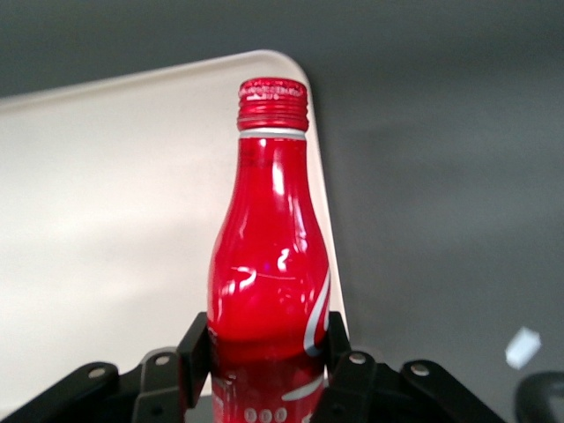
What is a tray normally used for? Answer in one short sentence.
A tray is normally used for holding or carrying things.
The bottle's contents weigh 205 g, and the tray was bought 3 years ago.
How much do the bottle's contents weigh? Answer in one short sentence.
The bottle's contents weigh 205 g.
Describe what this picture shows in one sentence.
A black gripper is around a shiny red bottle with a red cap, with a pale tray behind it on a dark grey surface.
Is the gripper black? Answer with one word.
Yes
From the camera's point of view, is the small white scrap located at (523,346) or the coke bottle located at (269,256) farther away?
small white scrap
